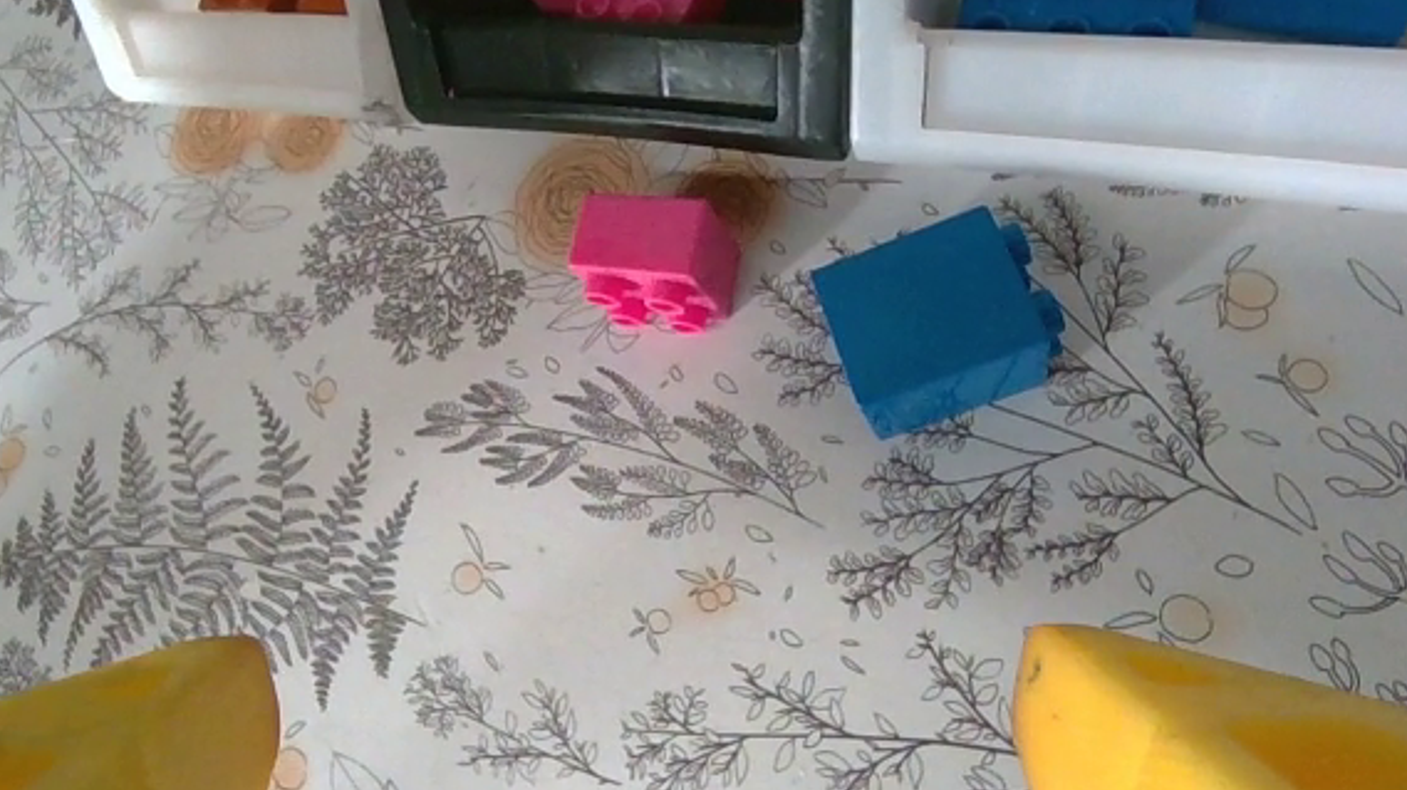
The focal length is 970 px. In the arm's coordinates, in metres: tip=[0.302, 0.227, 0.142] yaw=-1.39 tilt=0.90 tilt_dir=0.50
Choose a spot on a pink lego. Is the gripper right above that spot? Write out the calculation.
Pink lego: at (652, 253)
Spot straight below the gripper: (862, 701)
Error right in the picture ≈ -0.032 m
Error up in the picture ≈ 0.094 m
Picture right, in the arm's axes = (cos(yaw), sin(yaw)) = (cos(-1.39), sin(-1.39)) = (0.180, -0.984)
Picture up, in the arm's axes = (-sin(yaw), cos(yaw)) = (0.984, 0.180)
Move = error right × picture right + error up × picture up = -0.032 × (0.180, -0.984) + 0.094 × (0.984, 0.180) = (0.087, 0.048) m
Target = tip + move = (0.302, 0.227) + (0.087, 0.048) = (0.389, 0.275) m
Distance to move = √(0.087² + 0.048²) = 0.099 m
Lined up (within 0.02 m)? 0.099 ≥ 0.02, so no
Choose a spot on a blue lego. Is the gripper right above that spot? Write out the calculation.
Blue lego: at (942, 328)
Spot straight below the gripper: (862, 701)
Error right in the picture ≈ 0.028 m
Error up in the picture ≈ 0.067 m
Picture right, in the arm's axes = (cos(yaw), sin(yaw)) = (cos(-1.39), sin(-1.39)) = (0.180, -0.984)
Picture up, in the arm's axes = (-sin(yaw), cos(yaw)) = (0.984, 0.180)
Move = error right × picture right + error up × picture up = 0.028 × (0.180, -0.984) + 0.067 × (0.984, 0.180) = (0.071, -0.015) m
Target = tip + move = (0.302, 0.227) + (0.071, -0.015) = (0.373, 0.212) m
Distance to move = √(0.071² + (-0.015)²) = 0.073 m
Lined up (within 0.02 m)? 0.073 ≥ 0.02, so no
